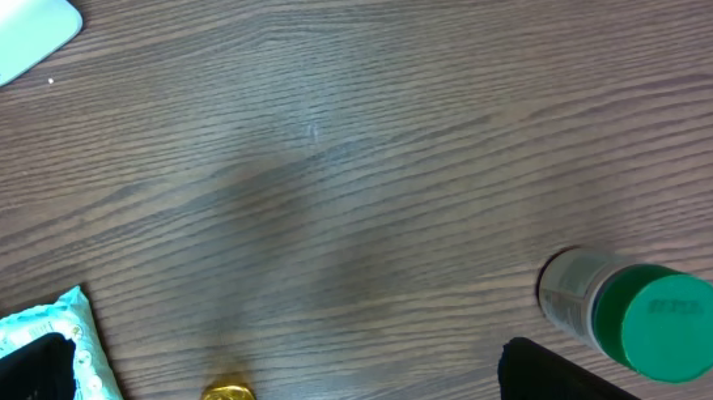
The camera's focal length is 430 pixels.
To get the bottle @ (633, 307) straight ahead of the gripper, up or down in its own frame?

down

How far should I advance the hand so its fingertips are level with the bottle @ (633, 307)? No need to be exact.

0.13 m

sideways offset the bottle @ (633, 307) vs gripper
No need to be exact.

0.19 m right

